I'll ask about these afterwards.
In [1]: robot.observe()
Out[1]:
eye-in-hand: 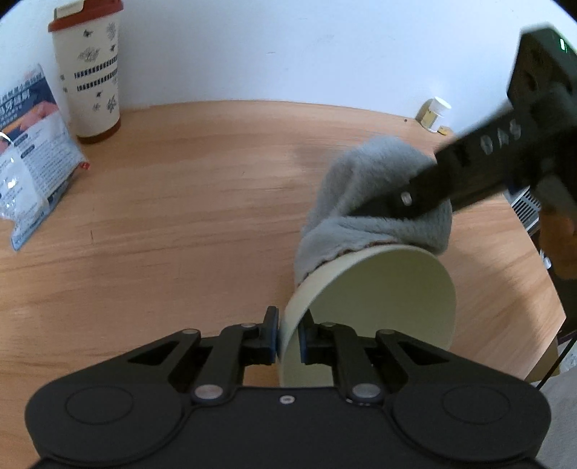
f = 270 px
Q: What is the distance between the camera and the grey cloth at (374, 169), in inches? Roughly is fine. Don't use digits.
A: five inches
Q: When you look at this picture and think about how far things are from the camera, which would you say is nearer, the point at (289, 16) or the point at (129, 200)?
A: the point at (129, 200)
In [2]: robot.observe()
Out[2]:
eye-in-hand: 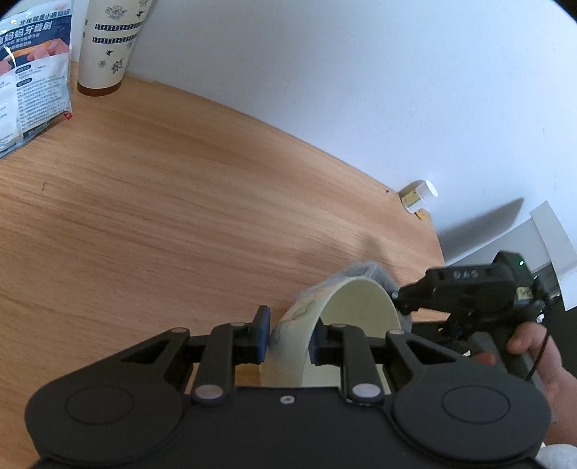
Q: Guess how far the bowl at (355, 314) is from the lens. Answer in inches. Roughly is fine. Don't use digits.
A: seven inches
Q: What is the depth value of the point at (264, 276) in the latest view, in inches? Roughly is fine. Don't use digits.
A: ten inches
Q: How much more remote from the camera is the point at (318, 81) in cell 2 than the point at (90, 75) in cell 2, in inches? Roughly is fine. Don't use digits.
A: four inches
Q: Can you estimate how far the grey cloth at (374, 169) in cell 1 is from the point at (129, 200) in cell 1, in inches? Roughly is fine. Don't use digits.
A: eight inches
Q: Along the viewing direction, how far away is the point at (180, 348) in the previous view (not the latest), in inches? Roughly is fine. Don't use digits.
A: three inches
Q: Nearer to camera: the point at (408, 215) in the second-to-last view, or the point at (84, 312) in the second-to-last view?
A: the point at (408, 215) in the second-to-last view
